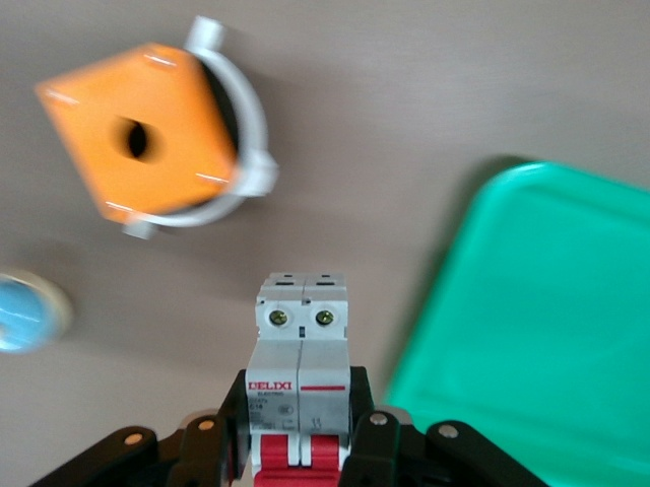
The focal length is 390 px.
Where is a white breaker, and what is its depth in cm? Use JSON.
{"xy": [299, 365], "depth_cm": 13.6}
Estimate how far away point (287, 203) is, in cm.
28.6
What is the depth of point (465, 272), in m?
0.289
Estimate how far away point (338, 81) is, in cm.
25.4
